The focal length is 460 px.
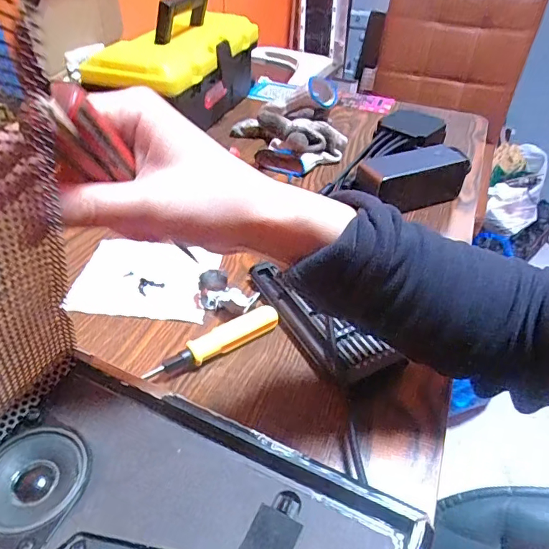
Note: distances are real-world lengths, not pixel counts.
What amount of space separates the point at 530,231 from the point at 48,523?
1.65m

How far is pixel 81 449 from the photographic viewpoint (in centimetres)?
22.3

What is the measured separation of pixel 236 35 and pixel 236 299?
1.565 ft

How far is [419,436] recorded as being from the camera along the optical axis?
331 mm

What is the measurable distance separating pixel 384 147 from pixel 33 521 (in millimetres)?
521

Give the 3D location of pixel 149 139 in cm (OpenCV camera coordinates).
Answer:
(-5.3, -5.8, 19.7)

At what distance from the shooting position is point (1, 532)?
0.19 m

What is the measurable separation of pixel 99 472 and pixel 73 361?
0.07 m

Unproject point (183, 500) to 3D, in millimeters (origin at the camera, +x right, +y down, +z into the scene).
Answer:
(-41, 102, 208)

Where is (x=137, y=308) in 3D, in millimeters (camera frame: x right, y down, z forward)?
(-125, 31, 422)

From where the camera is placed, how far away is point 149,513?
201mm

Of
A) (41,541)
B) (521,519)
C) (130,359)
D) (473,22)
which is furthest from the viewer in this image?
(473,22)

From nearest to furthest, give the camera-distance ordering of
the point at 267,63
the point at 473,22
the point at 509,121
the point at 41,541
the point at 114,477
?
the point at 41,541, the point at 114,477, the point at 473,22, the point at 267,63, the point at 509,121

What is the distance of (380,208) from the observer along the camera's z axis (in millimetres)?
250

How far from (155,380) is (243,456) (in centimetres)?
15.4

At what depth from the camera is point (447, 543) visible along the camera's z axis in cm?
48.3

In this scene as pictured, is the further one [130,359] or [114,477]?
[130,359]

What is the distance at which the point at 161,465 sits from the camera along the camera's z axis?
0.22 meters

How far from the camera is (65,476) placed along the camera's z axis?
214 mm

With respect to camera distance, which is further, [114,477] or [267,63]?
[267,63]

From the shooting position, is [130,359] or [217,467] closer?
[217,467]

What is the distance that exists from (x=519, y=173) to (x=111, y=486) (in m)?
1.63

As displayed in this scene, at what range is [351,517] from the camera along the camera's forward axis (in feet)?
0.67
